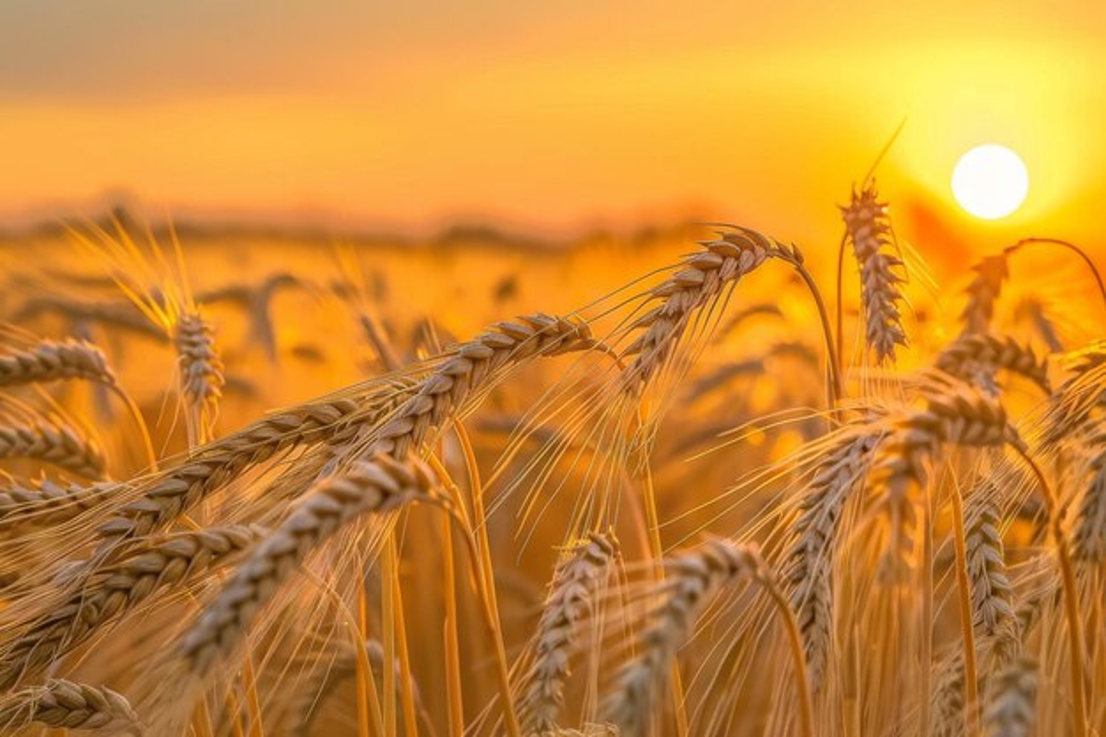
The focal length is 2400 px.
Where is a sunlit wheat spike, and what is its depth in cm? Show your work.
Location: (248, 455)
Edges: (103, 525), (403, 384)
Size in the image = √((403 − 103)² + (525 − 384)²) = 331 px
Actual size ≈ 8.5 cm
Distance = focal length × actual size ÷ size in the image = 2400 × 8.5 ÷ 331 = 61.6 cm
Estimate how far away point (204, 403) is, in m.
0.779
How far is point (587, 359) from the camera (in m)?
0.652
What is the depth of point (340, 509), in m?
0.508
